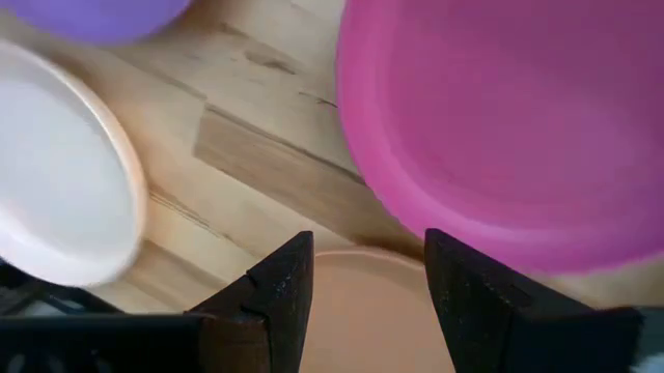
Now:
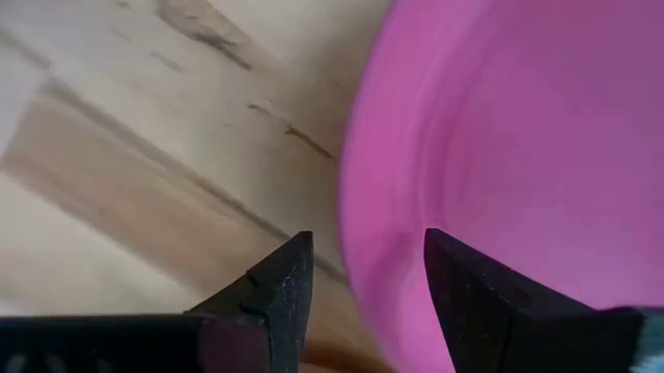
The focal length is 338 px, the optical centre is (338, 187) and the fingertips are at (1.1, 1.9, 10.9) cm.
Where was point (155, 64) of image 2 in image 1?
[251, 84]
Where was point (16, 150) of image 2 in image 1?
[200, 145]
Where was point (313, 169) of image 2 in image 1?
[336, 118]
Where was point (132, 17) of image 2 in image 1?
[237, 64]
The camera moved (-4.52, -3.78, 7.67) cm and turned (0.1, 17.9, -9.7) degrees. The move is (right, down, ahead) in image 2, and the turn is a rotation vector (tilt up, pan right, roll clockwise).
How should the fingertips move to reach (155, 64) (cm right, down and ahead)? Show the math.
In image 1: (251, 84)
Lens distortion: small, but there's too little parallax to triangulate reliably
Depth by eye ≈ 10.1 cm
Right of the camera = (x - centre x) · depth / focal length = (155 - 338) · 10.1 / 338 = -5.5 cm
Down from the camera = (y - centre y) · depth / focal length = (64 - 187) · 10.1 / 338 = -3.7 cm
From the fingertips = (right, down, depth) - fingertips = (-5.5, -3.7, 10.1) - (1.1, 1.9, 10.9) = (-6.6, -5.6, -0.8) cm
If I closed now, would that point be between the fingertips? no
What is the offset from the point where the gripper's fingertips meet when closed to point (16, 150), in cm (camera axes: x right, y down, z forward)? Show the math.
In image 1: (200, 145)
Lens distortion: small
Corrected for the turn = (200, 145) rotated by (-0.1, -17.9, 9.7) degrees = (66, 100)
Parallax in x = 66 - 16 = 50 px
Pixels from centre = 66 - 338 = -272 px
Depth = (focal length · move right - pixels from centre · move ahead) / parallax = (338 · (-4.52) - (-272) · 7.67) / 50 = (-1527.76 - (-2086.24)) / 50 = 558.48 / 50 = 11.2 cm
Right of the camera ≈ -10.9 cm
Down from the camera ≈ -1.2 cm
From the fingertips = (right, down, depth) - fingertips = (-10.9, -1.2, 11.2) - (1.1, 1.9, 10.9) = (-12.0, -3.1, 0.3) cm
If I closed now, would that point be between the fingertips? no
